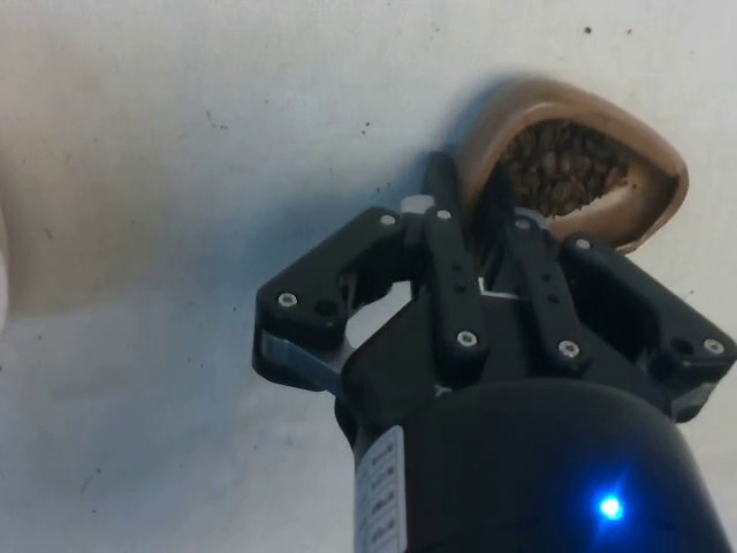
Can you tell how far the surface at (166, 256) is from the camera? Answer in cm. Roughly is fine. Close to 27 centimeters.
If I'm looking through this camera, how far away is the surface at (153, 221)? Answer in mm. Its depth is about 256 millimeters.
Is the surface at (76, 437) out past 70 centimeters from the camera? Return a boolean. False
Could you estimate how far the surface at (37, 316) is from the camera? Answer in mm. Close to 272 millimeters.
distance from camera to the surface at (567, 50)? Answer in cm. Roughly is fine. It's roughly 24 centimeters from the lens.
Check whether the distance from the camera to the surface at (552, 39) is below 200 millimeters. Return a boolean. False
